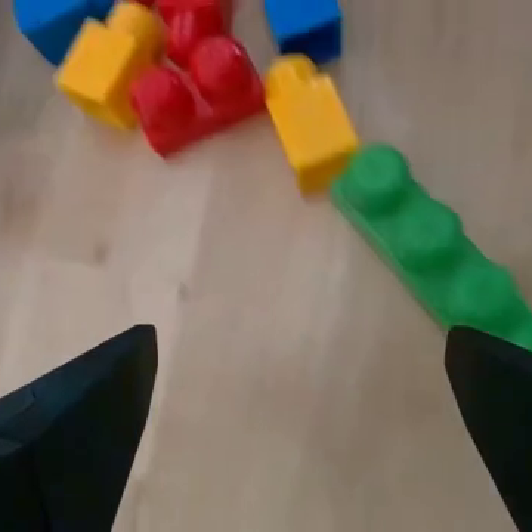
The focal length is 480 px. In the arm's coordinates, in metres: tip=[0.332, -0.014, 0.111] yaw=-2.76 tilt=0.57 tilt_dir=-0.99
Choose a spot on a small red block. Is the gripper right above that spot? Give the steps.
Small red block: at (188, 105)
Going straight down, the gripper lands at: (312, 363)
Gap right in the picture ≈ -0.055 m
Gap up in the picture ≈ 0.121 m
Picture right, in the arm's axes = (cos(yaw), sin(yaw)) = (cos(-2.76), sin(-2.76)) = (-0.928, -0.372)
Picture up, in the arm's axes = (-sin(yaw), cos(yaw)) = (0.372, -0.928)
Move = gap right * picture right + gap up * picture up = -0.055 * (-0.928, -0.372) + 0.121 * (0.372, -0.928) = (0.096, -0.092) m
New position = tip + move = (0.332, -0.014) + (0.096, -0.092) = (0.428, -0.106) m
Distance to move = sqrt(0.096^2 + (-0.092)^2) = 0.133 m
Lined up (within 0.02 m)? 0.133 >= 0.02, so no
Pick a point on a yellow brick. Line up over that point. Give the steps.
Yellow brick: at (303, 101)
Going straight down, the gripper lands at: (312, 363)
Gap right in the picture ≈ 0.000 m
Gap up in the picture ≈ 0.114 m
Picture right, in the arm's axes = (cos(yaw), sin(yaw)) = (cos(-2.76), sin(-2.76)) = (-0.928, -0.372)
Picture up, in the arm's axes = (-sin(yaw), cos(yaw)) = (0.372, -0.928)
Move = gap right * picture right + gap up * picture up = 0.000 * (-0.928, -0.372) + 0.114 * (0.372, -0.928) = (0.042, -0.106) m
New position = tip + move = (0.332, -0.014) + (0.042, -0.106) = (0.374, -0.120) m
Distance to move = sqrt(0.042^2 + (-0.106)^2) = 0.114 m
Lined up before moving (within 0.02 m)? 0.114 >= 0.02, so no
